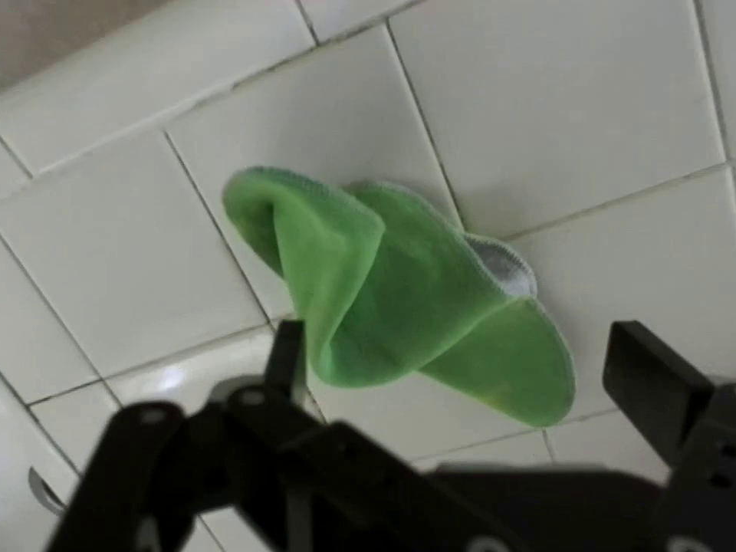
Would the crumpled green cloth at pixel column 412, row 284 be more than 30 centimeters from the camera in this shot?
No

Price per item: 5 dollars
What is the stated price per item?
The stated price is 5 dollars per item.

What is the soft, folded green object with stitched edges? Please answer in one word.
Cloth

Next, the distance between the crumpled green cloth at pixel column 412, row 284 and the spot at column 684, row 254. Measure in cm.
Around 12.6 centimeters.

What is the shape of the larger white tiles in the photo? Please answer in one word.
Square

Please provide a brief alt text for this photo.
Green cloth on white tiles

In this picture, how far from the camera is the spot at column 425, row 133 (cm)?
About 24.7 centimeters from the camera.

